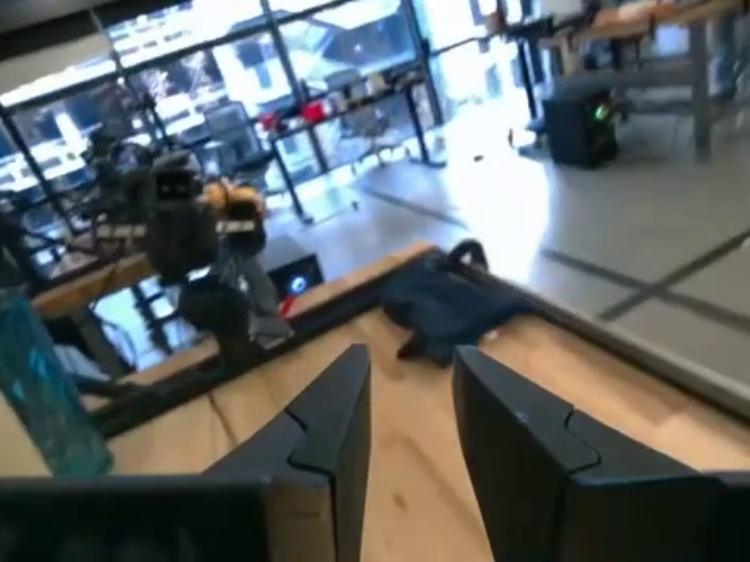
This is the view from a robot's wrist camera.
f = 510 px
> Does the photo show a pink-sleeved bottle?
no
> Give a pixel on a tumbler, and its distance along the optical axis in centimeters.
(22, 375), 35.8 centimetres
